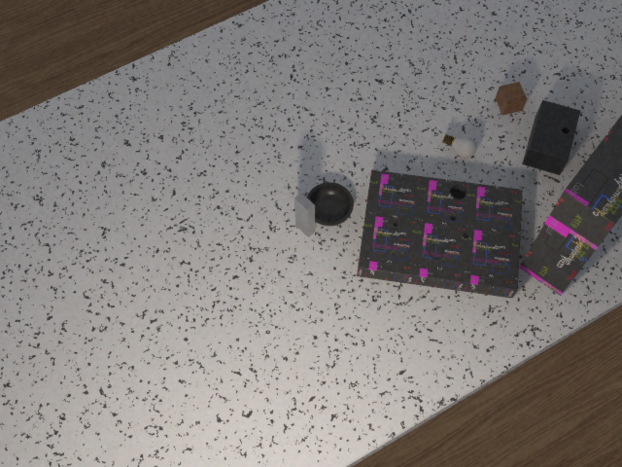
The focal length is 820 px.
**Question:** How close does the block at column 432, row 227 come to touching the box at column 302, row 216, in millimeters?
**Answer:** ~59 millimetres

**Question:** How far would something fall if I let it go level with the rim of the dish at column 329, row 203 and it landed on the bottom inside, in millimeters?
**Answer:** ~12 millimetres

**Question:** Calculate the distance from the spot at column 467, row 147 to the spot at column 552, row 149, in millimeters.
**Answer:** ~104 millimetres

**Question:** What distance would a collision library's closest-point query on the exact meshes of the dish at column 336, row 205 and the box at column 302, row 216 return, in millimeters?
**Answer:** ~6 millimetres

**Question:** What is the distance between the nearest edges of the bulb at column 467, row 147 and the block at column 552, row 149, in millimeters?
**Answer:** ~62 millimetres

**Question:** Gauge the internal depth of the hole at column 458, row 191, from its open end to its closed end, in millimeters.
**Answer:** ~19 millimetres

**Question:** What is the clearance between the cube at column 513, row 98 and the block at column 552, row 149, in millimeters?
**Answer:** ~18 millimetres

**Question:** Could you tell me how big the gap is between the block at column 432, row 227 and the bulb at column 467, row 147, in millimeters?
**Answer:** ~45 millimetres

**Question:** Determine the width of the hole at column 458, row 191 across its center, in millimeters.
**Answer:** ~21 millimetres

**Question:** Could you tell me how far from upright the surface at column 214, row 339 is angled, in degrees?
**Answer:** ~90 deg

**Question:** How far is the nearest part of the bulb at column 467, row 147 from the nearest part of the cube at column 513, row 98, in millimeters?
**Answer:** ~66 millimetres

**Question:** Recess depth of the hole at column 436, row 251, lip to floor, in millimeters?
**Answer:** ~3 millimetres

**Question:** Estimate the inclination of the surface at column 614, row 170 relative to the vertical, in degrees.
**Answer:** ~90 deg

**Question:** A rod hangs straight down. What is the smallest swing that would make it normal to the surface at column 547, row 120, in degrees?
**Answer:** ~0 deg

